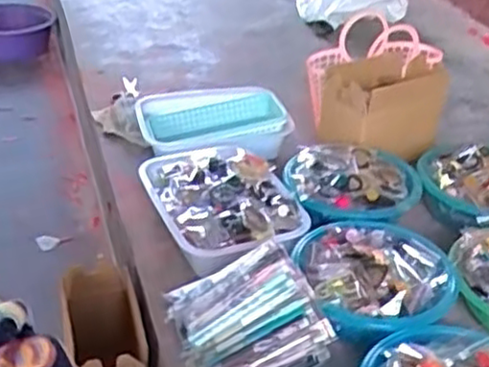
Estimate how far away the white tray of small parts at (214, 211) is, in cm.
110.2
